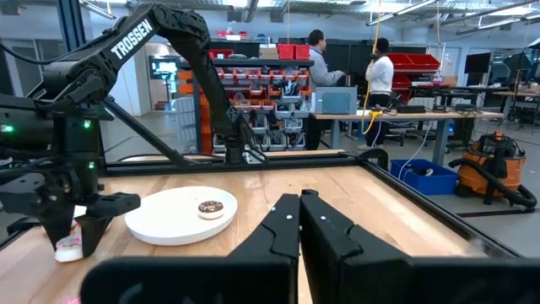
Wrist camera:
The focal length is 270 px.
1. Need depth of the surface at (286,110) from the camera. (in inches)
94.3 inches.
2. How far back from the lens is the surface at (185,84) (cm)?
276.7 centimetres.
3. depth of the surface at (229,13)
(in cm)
474.3 centimetres.
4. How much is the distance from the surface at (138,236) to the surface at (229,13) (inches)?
198.7 inches.
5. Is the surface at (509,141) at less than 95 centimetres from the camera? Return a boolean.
False
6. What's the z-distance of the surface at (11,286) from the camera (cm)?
34.3 centimetres.
